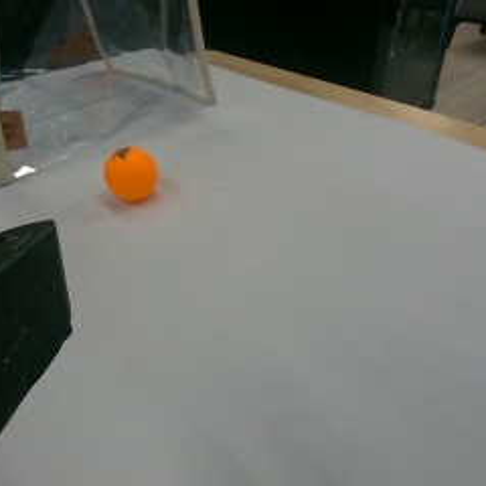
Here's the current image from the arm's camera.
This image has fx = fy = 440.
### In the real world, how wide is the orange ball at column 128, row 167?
Approximately 1.5in

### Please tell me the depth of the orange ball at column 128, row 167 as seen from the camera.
Approximately 12.5in

